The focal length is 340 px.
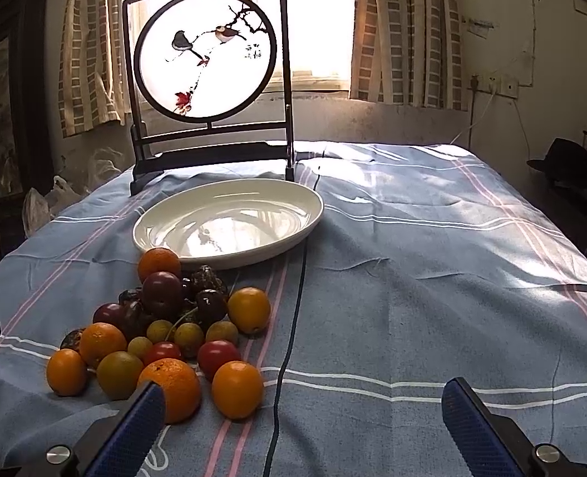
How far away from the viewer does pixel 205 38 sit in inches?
24.20

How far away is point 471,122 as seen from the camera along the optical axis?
1222 millimetres

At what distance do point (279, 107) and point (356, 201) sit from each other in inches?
37.22

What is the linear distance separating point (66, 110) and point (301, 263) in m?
1.35

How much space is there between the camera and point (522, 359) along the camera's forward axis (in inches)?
8.83

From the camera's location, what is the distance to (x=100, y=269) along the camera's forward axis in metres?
0.40

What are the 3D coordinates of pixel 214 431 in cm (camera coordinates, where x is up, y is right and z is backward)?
(-12.0, -5.1, -18.7)

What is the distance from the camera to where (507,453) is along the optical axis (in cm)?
6.0

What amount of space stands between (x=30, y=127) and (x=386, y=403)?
188.8cm

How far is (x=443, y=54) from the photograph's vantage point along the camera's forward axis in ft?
3.35

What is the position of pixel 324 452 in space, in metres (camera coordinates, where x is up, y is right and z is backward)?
(-0.121, 0.017, -0.168)

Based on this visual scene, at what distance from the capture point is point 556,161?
1033 mm

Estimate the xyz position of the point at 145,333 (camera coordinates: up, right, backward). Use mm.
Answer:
(-78, -128, -267)

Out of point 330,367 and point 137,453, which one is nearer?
point 137,453

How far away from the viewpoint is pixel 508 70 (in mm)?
1112

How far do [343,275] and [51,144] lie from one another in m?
1.84

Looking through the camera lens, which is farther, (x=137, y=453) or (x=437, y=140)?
(x=437, y=140)

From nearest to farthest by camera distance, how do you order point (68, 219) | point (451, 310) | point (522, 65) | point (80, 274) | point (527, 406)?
point (527, 406)
point (451, 310)
point (80, 274)
point (68, 219)
point (522, 65)

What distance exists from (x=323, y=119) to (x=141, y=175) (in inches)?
33.21

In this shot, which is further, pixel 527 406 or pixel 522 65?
pixel 522 65

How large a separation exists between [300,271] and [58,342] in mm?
273

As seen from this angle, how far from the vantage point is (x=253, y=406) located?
20.0 centimetres

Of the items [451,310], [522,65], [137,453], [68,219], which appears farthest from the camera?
[522,65]
